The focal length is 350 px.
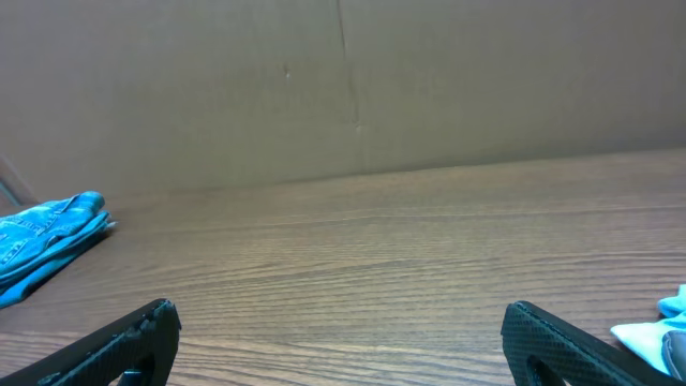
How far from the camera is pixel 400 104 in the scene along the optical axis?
1.871ft

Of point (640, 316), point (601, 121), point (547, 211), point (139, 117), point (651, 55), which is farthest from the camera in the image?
point (139, 117)

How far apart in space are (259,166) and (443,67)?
37.3cm

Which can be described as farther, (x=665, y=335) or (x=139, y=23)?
(x=139, y=23)

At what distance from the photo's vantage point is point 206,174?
0.705m

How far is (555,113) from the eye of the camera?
1.777 feet

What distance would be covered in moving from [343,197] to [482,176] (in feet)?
0.742

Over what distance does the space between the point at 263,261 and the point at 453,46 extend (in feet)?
1.349

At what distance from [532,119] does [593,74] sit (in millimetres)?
98

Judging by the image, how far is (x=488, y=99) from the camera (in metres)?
0.546

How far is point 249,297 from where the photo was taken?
1.295 ft

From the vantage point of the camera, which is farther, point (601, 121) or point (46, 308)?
point (601, 121)

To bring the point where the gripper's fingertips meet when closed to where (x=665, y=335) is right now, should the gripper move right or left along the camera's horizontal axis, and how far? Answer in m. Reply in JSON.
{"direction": "right", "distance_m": 0.213}

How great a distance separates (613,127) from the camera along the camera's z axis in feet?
1.769

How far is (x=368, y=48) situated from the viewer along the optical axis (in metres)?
0.530

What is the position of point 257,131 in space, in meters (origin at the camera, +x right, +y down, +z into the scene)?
(-0.149, -0.109, 0.633)

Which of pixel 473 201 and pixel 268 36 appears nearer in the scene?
pixel 473 201

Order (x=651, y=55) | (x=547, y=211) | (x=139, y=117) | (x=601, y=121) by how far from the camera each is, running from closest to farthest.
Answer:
(x=547, y=211)
(x=651, y=55)
(x=601, y=121)
(x=139, y=117)

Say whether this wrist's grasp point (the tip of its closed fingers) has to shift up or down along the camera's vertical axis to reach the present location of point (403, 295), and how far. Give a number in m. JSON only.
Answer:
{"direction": "down", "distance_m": 0.071}

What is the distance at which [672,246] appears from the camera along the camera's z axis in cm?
34.5

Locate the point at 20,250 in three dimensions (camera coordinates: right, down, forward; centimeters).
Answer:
(-48.1, 8.9, 52.0)

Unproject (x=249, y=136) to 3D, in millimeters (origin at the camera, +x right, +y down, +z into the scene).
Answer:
(-168, -101, 642)

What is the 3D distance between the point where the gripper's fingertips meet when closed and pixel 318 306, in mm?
281

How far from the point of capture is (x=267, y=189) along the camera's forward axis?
2.189ft

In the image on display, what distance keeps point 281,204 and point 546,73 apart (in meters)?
0.460

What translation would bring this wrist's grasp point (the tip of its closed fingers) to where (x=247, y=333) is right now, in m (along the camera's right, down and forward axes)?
(-0.092, 0.107, 0.250)

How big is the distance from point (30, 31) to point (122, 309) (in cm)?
53.2
